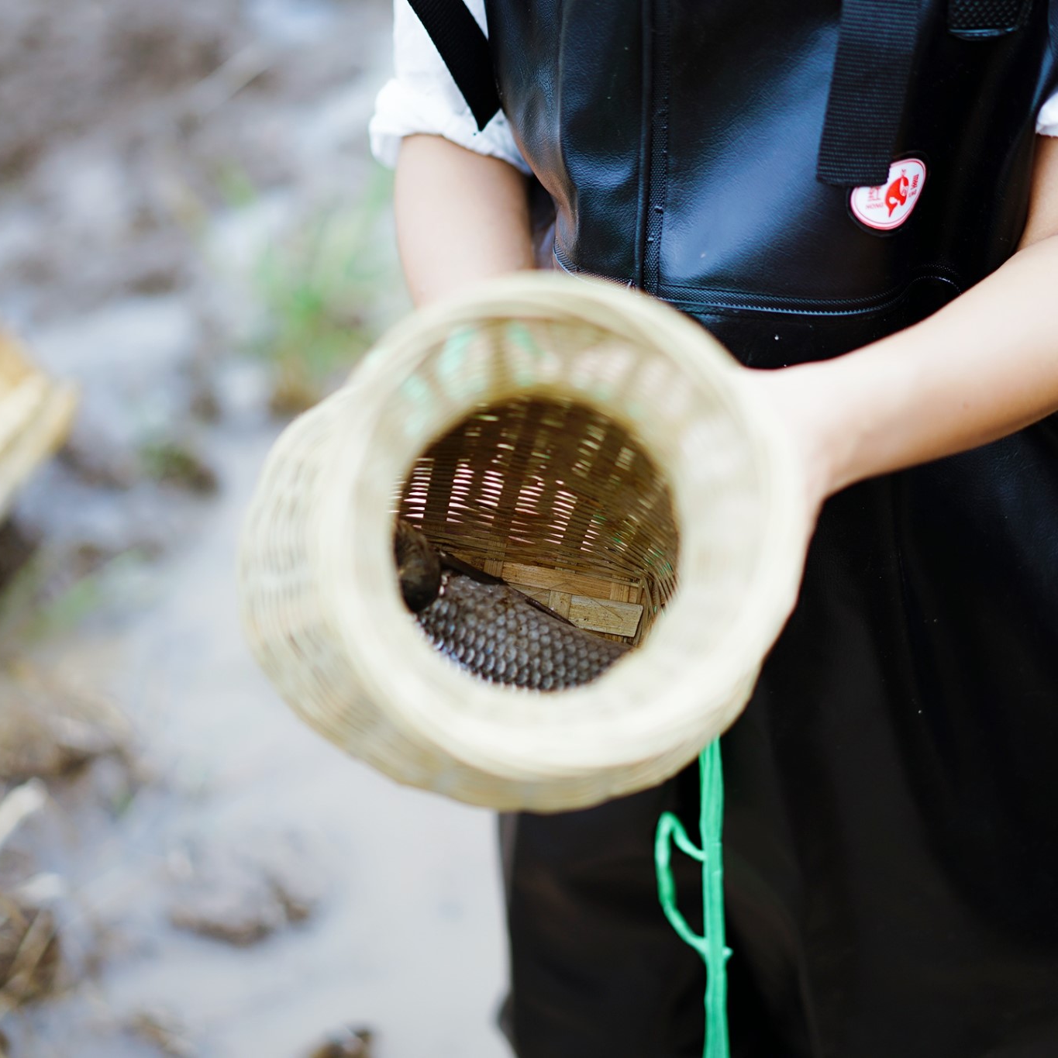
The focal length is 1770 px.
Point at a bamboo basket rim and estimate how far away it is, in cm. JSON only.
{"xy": [638, 677], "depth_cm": 61.6}
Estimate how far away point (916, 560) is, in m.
0.847
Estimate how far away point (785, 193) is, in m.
0.755
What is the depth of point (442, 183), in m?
0.913
